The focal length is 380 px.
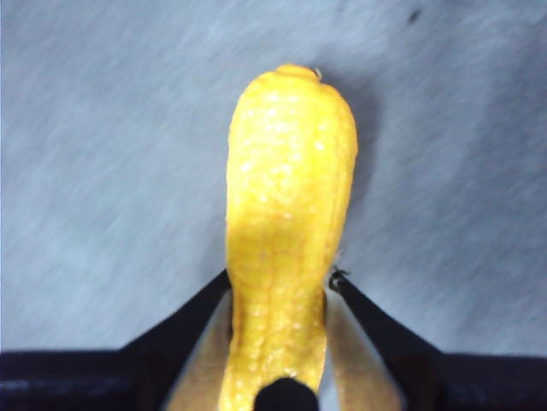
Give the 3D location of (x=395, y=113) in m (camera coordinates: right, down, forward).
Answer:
(0.044, -0.035, 0.147)

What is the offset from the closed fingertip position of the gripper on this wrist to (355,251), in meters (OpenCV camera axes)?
(0.029, -0.007, 0.017)

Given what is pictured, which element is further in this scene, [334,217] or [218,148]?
[218,148]

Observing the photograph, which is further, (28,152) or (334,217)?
(28,152)

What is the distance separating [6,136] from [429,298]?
0.181 m

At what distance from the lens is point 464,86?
14.5 cm

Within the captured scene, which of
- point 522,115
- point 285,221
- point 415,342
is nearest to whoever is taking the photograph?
point 415,342

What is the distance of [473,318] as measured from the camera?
0.148 m

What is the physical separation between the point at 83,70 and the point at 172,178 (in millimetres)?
55

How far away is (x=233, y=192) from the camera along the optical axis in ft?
0.366

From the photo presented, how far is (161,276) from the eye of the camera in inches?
6.15

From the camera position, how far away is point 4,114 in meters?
0.157

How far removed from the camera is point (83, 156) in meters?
0.156

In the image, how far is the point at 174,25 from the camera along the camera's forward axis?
0.151 metres

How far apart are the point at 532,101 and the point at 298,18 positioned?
9.2 cm

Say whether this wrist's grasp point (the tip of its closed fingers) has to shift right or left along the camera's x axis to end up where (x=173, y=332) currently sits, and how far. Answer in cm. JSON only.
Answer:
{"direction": "left", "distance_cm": 2.4}

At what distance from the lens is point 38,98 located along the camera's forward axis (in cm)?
15.6

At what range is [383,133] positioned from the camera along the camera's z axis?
148 mm

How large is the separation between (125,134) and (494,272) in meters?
0.153

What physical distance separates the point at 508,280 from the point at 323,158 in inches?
3.73

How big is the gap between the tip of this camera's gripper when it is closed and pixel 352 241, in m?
0.035

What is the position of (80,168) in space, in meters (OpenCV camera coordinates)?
(-0.081, -0.015, 0.156)

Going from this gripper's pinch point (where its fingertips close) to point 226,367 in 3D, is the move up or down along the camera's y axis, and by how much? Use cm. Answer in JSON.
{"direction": "down", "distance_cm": 2.2}

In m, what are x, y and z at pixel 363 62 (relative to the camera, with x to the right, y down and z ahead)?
(0.032, -0.054, 0.147)

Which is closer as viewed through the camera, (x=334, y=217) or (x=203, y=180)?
(x=334, y=217)

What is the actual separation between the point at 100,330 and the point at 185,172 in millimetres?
74

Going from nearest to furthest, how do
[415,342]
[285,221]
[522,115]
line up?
[415,342] → [285,221] → [522,115]
